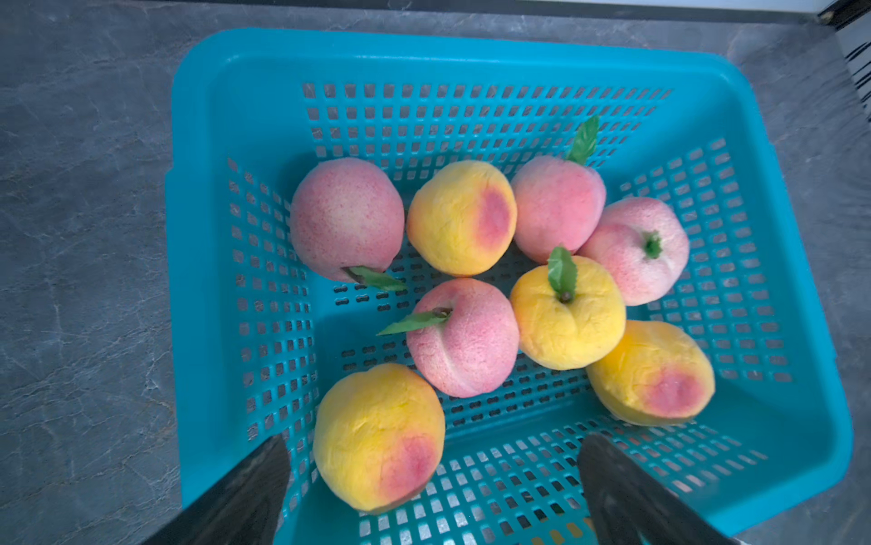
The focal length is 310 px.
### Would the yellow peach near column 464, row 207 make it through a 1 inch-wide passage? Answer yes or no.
no

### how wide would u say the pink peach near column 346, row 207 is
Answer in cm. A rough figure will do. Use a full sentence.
Side to side, the width of the pink peach near column 346, row 207 is about 6 centimeters.

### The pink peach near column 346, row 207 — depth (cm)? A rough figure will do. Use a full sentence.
In this image, the depth of the pink peach near column 346, row 207 is roughly 17 centimeters.

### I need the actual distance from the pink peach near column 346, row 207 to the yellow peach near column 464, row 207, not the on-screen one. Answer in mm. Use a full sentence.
The yellow peach near column 464, row 207 lies at a distance from the pink peach near column 346, row 207 of about 69 millimeters.

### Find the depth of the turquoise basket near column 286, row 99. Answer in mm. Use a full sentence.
The range from the camera to the turquoise basket near column 286, row 99 is 160 millimeters.

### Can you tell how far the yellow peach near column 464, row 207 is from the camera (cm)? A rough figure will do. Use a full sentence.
From the viewpoint of this photo, the yellow peach near column 464, row 207 is 18 centimeters away.

